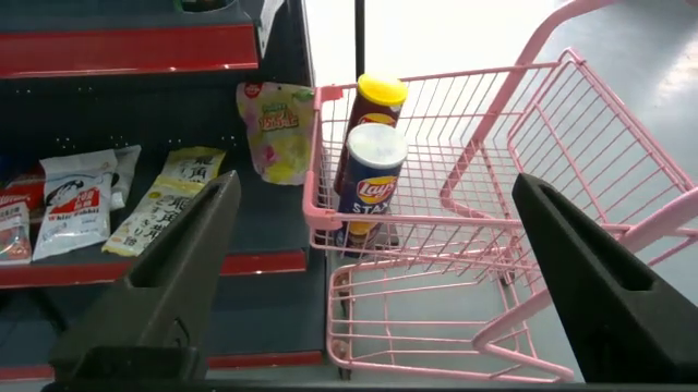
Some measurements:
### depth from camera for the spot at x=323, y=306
39.6 inches

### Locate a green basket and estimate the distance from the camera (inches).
This photo doesn't show any green basket.

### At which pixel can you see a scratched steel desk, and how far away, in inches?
There isn't a scratched steel desk in this view.

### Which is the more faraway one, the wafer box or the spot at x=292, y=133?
I don't see the wafer box anywhere in the frame.

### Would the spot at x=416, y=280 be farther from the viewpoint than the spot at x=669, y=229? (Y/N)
Y

